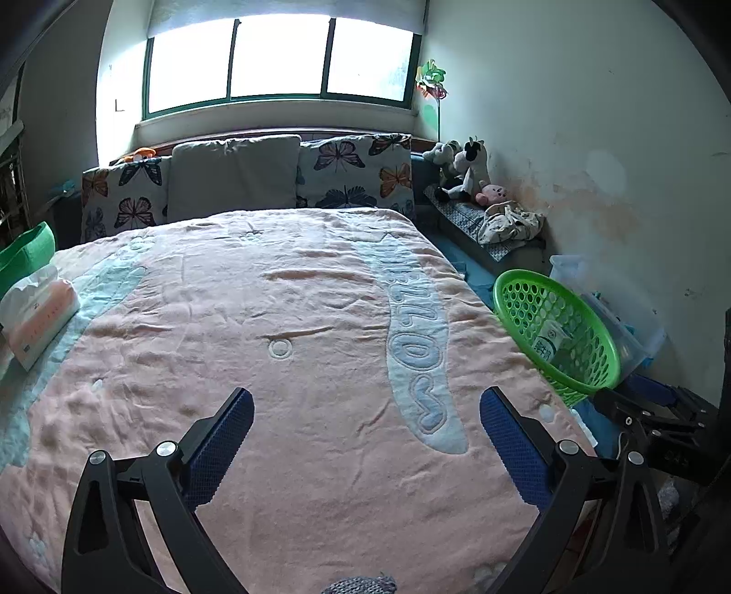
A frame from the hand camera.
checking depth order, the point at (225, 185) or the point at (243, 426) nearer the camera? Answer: the point at (243, 426)
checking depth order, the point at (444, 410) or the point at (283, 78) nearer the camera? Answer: the point at (444, 410)
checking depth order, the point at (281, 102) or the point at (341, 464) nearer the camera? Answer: the point at (341, 464)
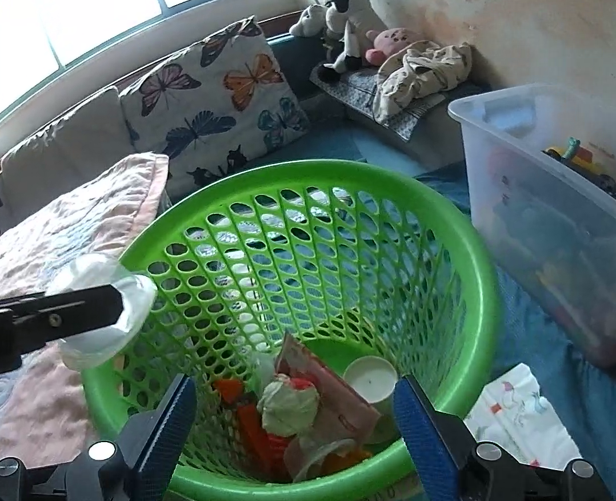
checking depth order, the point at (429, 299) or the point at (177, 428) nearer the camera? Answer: the point at (177, 428)
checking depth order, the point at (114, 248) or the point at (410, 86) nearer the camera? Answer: the point at (114, 248)
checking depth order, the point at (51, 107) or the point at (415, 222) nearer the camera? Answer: the point at (415, 222)
